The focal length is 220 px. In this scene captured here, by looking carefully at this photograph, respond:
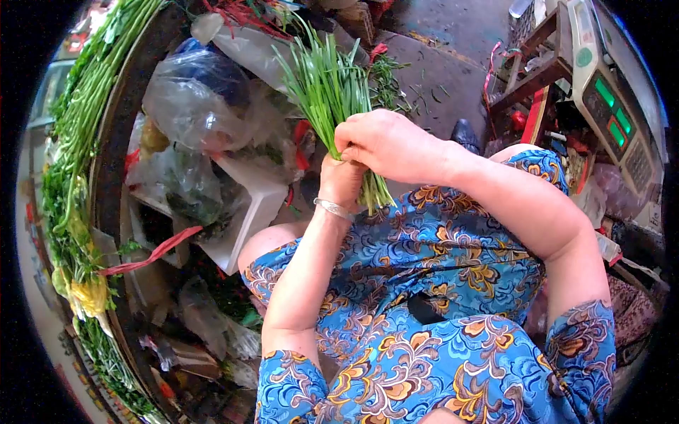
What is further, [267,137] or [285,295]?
[267,137]

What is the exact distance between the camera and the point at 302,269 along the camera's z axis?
28.1 cm

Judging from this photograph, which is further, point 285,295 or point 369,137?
point 285,295

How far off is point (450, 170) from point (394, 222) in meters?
0.180

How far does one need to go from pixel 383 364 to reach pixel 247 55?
60.8 centimetres

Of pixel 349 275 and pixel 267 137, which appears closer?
pixel 349 275

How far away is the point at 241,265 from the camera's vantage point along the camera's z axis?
34.0 cm

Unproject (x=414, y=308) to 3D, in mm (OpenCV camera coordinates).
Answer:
(109, 157, 321)

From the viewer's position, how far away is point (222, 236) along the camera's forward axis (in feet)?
2.500

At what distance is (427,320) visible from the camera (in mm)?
296

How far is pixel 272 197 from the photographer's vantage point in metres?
0.698

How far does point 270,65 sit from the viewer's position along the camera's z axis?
40.0cm

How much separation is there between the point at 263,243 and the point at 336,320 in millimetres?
188

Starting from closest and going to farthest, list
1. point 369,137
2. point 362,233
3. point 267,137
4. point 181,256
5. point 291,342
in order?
point 369,137, point 291,342, point 362,233, point 267,137, point 181,256

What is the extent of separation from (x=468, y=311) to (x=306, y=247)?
10.90 inches

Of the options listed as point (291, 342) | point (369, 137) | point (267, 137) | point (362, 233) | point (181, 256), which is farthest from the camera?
point (181, 256)

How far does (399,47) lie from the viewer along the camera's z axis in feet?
1.937

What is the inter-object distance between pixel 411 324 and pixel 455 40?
1069 millimetres

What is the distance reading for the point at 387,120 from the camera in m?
0.203

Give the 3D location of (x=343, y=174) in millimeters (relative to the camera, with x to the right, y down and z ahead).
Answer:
(-5, -48, 271)

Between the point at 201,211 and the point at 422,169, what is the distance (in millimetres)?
694

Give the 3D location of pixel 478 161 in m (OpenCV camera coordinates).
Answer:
(0.129, -0.051, 0.183)

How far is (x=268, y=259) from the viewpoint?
12.95 inches
